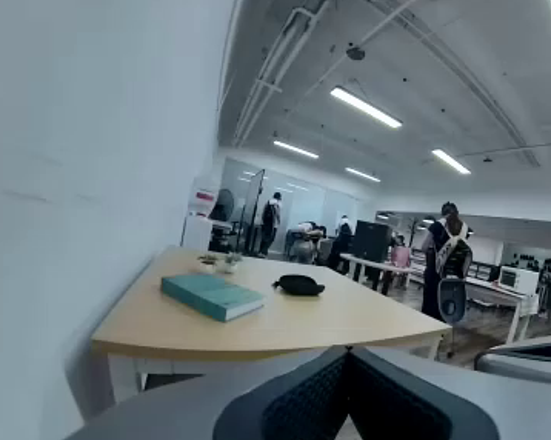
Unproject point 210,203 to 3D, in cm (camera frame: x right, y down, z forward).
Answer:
(-73.7, -18.1, 269.7)

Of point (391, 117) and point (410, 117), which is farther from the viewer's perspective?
point (410, 117)

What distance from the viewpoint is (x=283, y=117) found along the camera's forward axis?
6.143 metres

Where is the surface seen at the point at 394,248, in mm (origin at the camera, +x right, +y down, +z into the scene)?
(1492, 365, 2649)

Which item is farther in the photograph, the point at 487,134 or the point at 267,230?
the point at 267,230

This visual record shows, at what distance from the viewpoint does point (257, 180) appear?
12.845 ft

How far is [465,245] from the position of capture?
1.678m

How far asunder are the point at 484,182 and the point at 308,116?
4604mm

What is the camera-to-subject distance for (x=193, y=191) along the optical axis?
2.603 meters

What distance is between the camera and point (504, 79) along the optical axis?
1836 millimetres

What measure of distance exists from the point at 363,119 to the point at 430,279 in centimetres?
398.4

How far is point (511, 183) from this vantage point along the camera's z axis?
3.442 metres

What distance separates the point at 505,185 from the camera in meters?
3.565

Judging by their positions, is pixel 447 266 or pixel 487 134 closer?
pixel 447 266

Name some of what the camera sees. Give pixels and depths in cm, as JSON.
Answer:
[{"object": "case", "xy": [300, 286], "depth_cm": 83.0}]

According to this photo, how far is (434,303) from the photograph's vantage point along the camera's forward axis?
189.4 centimetres

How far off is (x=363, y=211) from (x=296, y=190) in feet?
5.870

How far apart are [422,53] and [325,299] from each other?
3442mm
